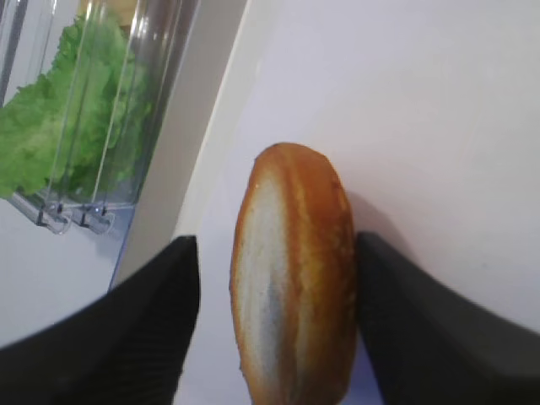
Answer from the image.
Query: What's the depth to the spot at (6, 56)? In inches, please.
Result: 17.6 in
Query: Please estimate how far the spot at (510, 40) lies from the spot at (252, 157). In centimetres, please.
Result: 12.4 cm
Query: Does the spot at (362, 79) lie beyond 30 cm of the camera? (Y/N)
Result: N
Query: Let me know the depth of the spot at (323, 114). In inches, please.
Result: 7.6 in
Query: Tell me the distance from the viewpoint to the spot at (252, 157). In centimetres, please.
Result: 21.8 cm
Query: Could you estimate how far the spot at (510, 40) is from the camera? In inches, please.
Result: 5.7 in
